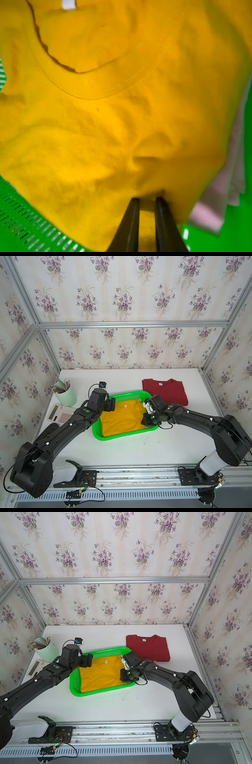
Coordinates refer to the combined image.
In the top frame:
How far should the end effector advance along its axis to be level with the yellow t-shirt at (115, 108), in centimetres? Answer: 3.5cm
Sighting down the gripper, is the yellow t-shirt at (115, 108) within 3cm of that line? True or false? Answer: False
